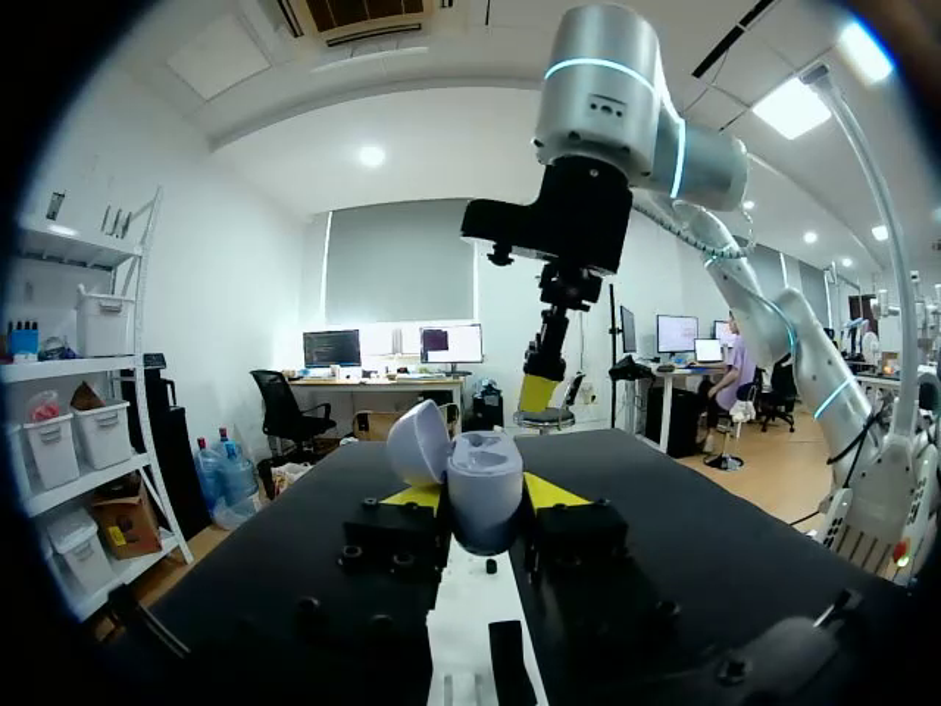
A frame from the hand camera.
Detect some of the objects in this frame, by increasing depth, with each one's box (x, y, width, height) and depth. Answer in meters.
- black office chair: [251, 371, 86, 85], 1.874 m
- computer monitor: [620, 306, 17, 47], 2.302 m
- computer monitor: [694, 338, 29, 25], 2.398 m
- computer monitor: [657, 315, 41, 38], 2.533 m
- computer monitor: [303, 329, 59, 39], 2.611 m
- computer monitor: [421, 324, 61, 39], 2.748 m
- gray window blind: [326, 200, 147, 125], 2.863 m

